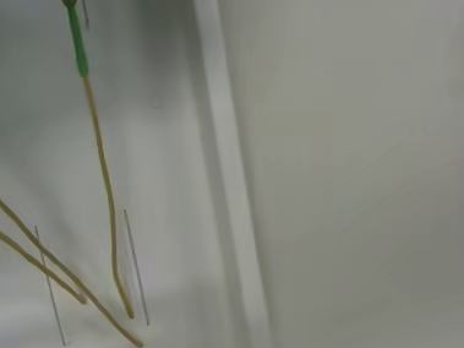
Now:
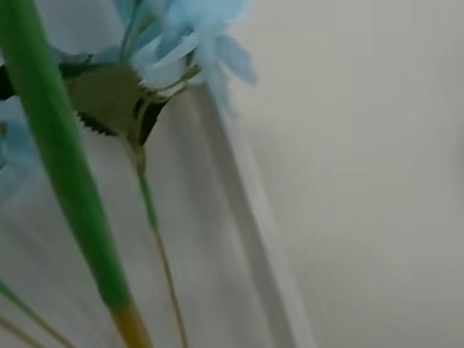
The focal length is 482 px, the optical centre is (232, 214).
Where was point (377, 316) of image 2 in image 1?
[326, 193]
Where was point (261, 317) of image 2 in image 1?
[202, 181]
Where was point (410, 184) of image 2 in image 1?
[399, 52]
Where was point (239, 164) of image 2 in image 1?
[194, 7]
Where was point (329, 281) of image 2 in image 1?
[283, 150]
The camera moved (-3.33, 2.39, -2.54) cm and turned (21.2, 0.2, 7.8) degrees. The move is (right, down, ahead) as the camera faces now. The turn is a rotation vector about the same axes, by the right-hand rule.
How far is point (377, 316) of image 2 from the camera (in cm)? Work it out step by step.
In image 1: (326, 193)
Lens distortion: small
Corrected for the turn = (326, 193) rotated by (-21.2, -0.2, -7.8) degrees = (338, 363)
Disparity in y = 363 - 316 = 47 px
Pixels from centre = 363 - 214 = 149 px
Depth = (focal length * move down - pixels from centre * move ahead) / disparity = (482 * 2.39 - 149 * (-2.54)) / 47 = (1151.98 - (-378.46)) / 47 = 1530.44 / 47 = 32.6 cm
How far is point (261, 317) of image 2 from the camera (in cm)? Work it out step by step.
In image 1: (202, 181)
Lens distortion: small
Corrected for the turn = (202, 181) rotated by (-21.2, -0.2, -7.8) degrees = (207, 368)
Disparity in x = 207 - 261 = -54 px
Pixels from centre = 207 - 232 = -25 px
Depth = (focal length * move right - pixels from centre * move ahead) / disparity = (482 * (-3.33) - (-25) * (-2.54)) / (-54) = (-1605.06 - 63.5) / (-54) = -1668.56 / (-54) = 30.9 cm
